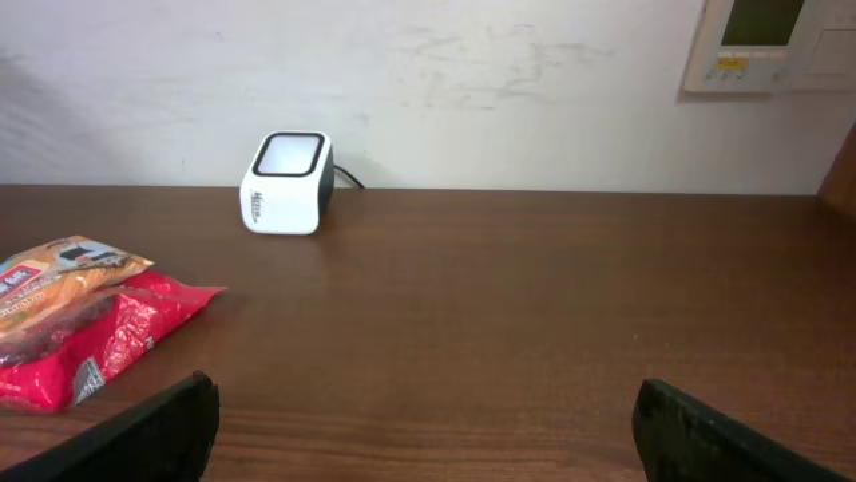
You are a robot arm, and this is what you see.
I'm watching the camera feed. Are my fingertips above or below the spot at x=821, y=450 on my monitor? In the image, the fingertips are above the spot at x=821, y=450.
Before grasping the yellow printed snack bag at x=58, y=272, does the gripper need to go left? Yep
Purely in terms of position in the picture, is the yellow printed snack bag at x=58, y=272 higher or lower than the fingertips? In the picture, the yellow printed snack bag at x=58, y=272 appears higher than the fingertips.
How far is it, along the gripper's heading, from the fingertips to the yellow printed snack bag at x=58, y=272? 24 centimeters along the approach axis.
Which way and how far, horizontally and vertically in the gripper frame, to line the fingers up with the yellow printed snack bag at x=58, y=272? Go 31 centimeters to the left and 10 centimeters down.
